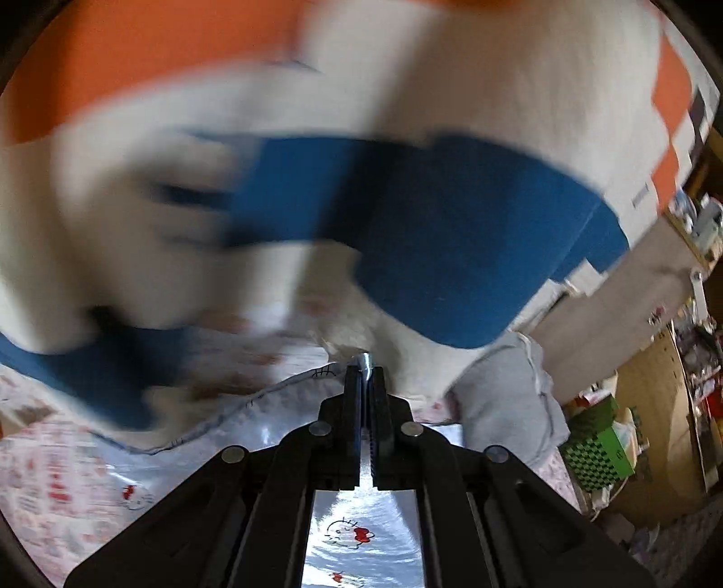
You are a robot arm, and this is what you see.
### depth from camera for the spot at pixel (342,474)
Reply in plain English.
Close to 65 millimeters.

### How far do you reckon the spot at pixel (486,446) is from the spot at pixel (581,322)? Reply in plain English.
~370 millimeters

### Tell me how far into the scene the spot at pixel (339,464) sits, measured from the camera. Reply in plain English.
It's about 69 millimeters away.

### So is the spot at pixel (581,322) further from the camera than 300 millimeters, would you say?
Yes.

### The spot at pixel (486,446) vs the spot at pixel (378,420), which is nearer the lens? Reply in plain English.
The closer one is the spot at pixel (378,420).

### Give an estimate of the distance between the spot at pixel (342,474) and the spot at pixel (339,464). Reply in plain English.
About 3 millimeters.

